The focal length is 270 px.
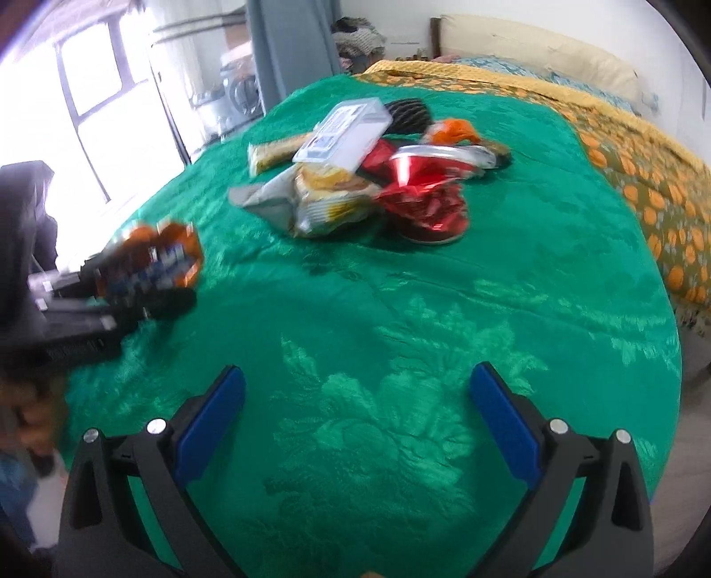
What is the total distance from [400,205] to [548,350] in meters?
0.11

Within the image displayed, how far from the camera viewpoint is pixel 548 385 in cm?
9.8

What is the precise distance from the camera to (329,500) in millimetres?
82

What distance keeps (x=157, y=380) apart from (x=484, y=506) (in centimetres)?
17.6

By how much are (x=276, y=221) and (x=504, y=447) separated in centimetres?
17.8

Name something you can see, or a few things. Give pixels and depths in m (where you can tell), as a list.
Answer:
- yellow-orange patterned blanket [644,177]
- green brocade bedspread [400,400]: 0.107 m
- window [89,89]

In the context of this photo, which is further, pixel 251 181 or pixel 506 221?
pixel 251 181

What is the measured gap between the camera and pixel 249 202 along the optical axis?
0.16m

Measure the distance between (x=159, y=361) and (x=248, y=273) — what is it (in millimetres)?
83

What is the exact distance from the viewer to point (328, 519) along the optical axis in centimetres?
7.7

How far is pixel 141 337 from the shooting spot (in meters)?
0.15

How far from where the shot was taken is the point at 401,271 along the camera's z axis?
0.505ft

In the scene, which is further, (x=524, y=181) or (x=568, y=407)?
(x=524, y=181)

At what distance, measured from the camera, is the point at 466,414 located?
98mm

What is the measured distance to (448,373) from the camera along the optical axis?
112 mm

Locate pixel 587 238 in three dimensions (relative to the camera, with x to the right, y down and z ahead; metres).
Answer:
(0.183, -0.043, 0.155)

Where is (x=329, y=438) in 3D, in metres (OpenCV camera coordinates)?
(-0.010, 0.058, 0.099)

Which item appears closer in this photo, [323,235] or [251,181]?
[323,235]
